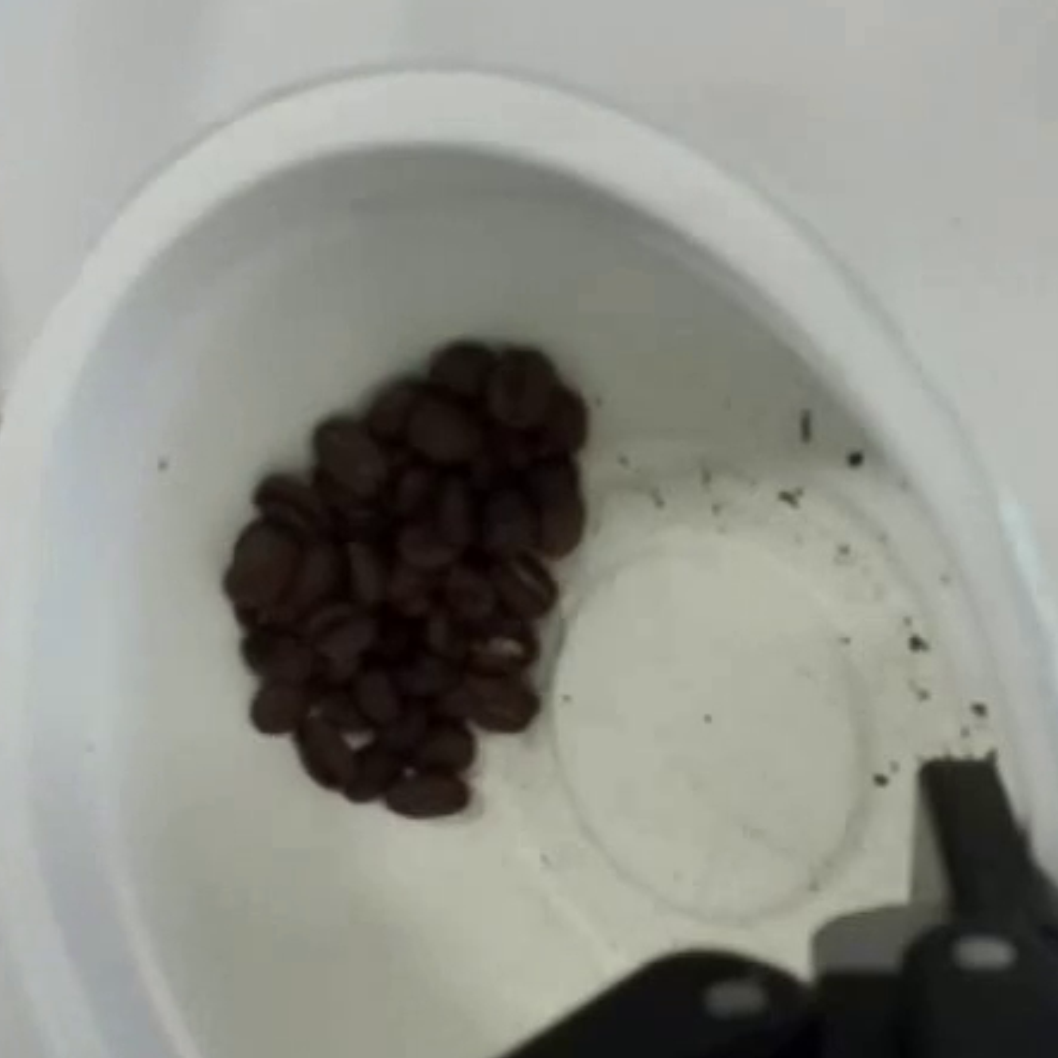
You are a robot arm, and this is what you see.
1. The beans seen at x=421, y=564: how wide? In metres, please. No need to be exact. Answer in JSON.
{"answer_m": 0.04}
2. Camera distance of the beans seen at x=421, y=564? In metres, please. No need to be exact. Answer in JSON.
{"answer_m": 0.21}
